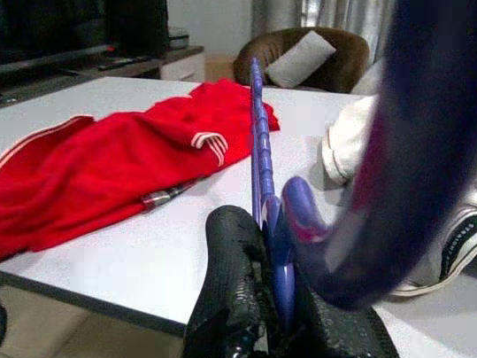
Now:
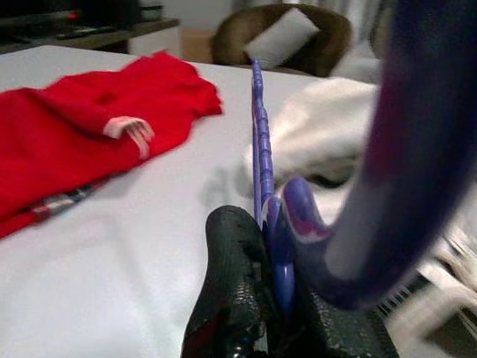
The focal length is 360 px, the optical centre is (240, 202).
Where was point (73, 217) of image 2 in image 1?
[171, 208]
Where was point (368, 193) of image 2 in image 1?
on the gripper
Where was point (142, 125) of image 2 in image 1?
[219, 138]
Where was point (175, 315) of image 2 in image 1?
hidden
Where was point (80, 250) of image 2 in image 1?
[187, 230]
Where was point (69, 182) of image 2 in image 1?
[168, 182]
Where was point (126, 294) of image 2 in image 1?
hidden
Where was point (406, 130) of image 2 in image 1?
on the gripper
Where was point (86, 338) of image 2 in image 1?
hidden
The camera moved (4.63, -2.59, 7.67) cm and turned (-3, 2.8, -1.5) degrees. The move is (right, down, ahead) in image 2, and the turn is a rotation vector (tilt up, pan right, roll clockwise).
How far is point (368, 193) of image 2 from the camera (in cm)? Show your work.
In image 1: it moves with the camera, so can't triangulate
Depth ≈ 6.7 cm
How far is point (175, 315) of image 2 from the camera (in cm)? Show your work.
In image 1: hidden, so can't triangulate
Depth ≈ 20.6 cm
